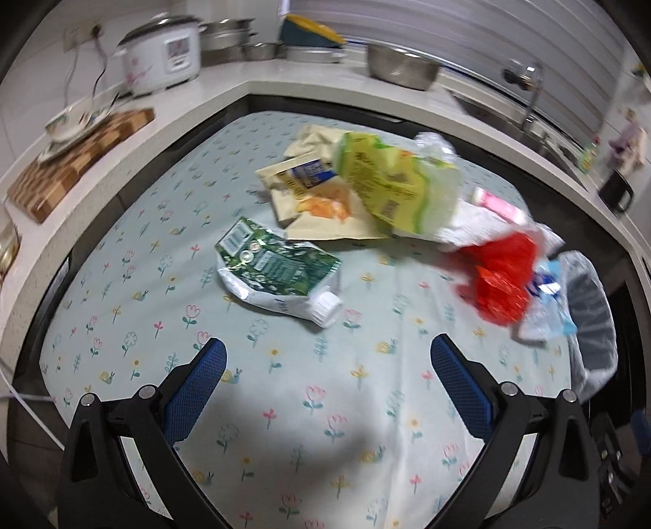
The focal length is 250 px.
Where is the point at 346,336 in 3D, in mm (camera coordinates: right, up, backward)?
(18, -64, -214)

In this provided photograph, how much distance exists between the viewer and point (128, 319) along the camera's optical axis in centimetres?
19.5

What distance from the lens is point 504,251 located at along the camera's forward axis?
0.698ft

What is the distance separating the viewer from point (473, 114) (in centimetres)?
77.2

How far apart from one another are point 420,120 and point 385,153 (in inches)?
14.76

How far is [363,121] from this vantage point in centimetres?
51.8

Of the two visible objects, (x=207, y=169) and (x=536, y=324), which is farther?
(x=207, y=169)

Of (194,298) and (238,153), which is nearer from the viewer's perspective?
(194,298)

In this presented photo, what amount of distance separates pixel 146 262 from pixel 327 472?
282mm

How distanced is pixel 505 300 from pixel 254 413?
0.868 ft

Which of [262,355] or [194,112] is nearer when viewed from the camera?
[262,355]

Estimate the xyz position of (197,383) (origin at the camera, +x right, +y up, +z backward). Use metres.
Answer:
(-0.050, -0.047, -0.081)

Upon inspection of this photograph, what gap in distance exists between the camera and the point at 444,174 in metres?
0.19

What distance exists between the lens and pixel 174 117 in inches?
12.90

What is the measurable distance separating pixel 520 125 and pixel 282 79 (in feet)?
3.18

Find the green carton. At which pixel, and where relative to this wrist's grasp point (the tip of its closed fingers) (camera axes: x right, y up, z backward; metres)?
(281, 277), offset (-0.039, 0.023, -0.085)

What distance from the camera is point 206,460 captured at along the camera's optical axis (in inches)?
5.30

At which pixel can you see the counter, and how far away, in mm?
(284, 407), 173 mm

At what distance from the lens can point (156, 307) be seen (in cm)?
20.9
